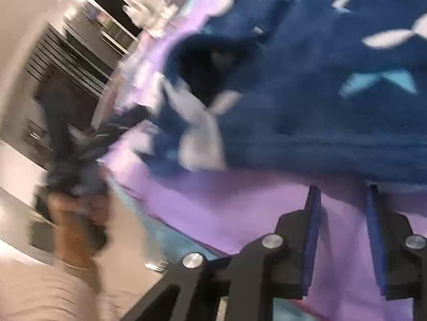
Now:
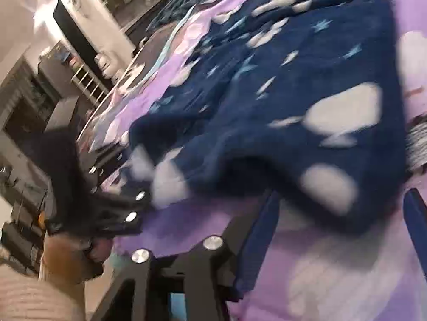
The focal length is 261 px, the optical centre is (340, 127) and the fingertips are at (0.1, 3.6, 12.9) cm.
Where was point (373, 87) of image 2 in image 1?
out of view
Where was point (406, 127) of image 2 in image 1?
out of view
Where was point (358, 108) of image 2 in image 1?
out of view
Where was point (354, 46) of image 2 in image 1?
out of view
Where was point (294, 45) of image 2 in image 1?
out of view
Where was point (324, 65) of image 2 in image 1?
out of view
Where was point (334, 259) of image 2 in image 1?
out of view
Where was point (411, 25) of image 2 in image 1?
out of view
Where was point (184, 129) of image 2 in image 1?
[233, 59]
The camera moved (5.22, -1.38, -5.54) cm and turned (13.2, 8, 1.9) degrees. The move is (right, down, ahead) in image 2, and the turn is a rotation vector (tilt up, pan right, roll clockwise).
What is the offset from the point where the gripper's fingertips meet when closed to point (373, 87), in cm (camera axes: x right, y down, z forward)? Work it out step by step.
Match in image 1: out of view, so can't triangulate
Depth by eye ≈ 20.2 cm
Right of the camera = (x - centre x) · depth / focal length = (373 - 340) · 20.2 / 261 = 2.6 cm
Down from the camera = (y - centre y) · depth / focal length = (87 - 127) · 20.2 / 261 = -3.1 cm
Offset = (right, down, depth) - fingertips = (2.6, -3.1, 20.2) - (0.1, 3.6, 12.9) = (2.5, -6.7, 7.3) cm
Between the fingers? no
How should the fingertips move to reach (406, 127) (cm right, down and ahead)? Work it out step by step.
Match in image 1: out of view, so can't triangulate
Depth by eye ≈ 18.8 cm
Right of the camera = (x - centre x) · depth / focal length = (406 - 340) · 18.8 / 261 = 4.8 cm
Down from the camera = (y - centre y) · depth / focal length = (127 - 127) · 18.8 / 261 = 0.0 cm
Offset = (right, down, depth) - fingertips = (4.8, 0.0, 18.8) - (0.1, 3.6, 12.9) = (4.7, -3.6, 5.9) cm
Between the fingers? no
